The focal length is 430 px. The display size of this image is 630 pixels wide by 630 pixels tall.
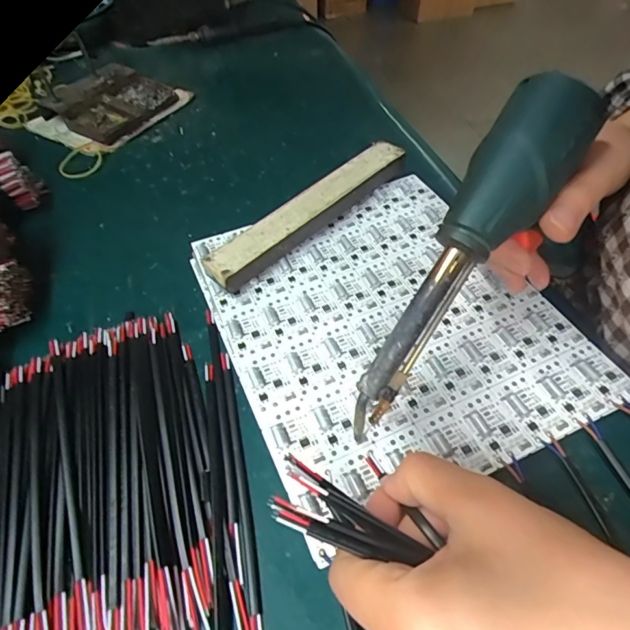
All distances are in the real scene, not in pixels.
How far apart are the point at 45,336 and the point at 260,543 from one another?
0.210 meters

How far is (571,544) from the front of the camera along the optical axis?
137 mm

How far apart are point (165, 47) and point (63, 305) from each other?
17.67 inches

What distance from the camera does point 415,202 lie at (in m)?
0.354

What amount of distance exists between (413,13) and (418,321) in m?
2.571

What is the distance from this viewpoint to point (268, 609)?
0.659ft

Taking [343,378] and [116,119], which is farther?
[116,119]

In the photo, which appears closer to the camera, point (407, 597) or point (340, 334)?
point (407, 597)

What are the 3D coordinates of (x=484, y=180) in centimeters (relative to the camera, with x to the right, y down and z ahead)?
(7.9, -6.3, 19.9)

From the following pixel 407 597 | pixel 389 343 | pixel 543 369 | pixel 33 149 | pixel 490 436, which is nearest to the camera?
pixel 407 597

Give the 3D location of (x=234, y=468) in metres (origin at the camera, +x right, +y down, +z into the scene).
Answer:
(-0.046, 0.087, 0.241)

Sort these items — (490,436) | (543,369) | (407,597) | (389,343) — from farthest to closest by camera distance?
(543,369), (490,436), (389,343), (407,597)

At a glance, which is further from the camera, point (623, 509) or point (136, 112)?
point (136, 112)

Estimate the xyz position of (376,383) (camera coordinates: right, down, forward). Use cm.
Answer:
(3.0, 3.3, 20.7)

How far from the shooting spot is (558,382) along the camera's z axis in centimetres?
25.1

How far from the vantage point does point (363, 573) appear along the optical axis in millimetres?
159

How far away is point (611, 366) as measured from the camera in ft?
0.836

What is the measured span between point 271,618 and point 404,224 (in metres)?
0.272

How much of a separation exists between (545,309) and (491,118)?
8.820ft

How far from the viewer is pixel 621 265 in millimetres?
227

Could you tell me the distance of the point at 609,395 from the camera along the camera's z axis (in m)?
0.243

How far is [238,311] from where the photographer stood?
0.957ft

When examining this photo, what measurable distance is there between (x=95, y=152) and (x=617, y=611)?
513 millimetres
